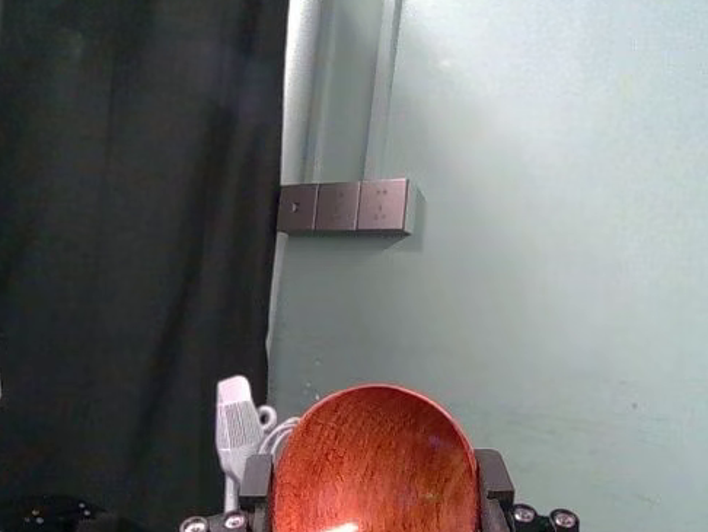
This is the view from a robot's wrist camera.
Tell me the distance from the viewpoint to the spot at pixel (203, 499). Use cm. Return JSON. Answer: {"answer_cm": 99.7}
what is distance of the spot at pixel (579, 146) to the camera
Use cm. Return JSON. Answer: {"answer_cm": 84.2}
Can you tell how far the spot at pixel (442, 105) is from the camera (cm)? Return JSON. Answer: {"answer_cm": 96.0}
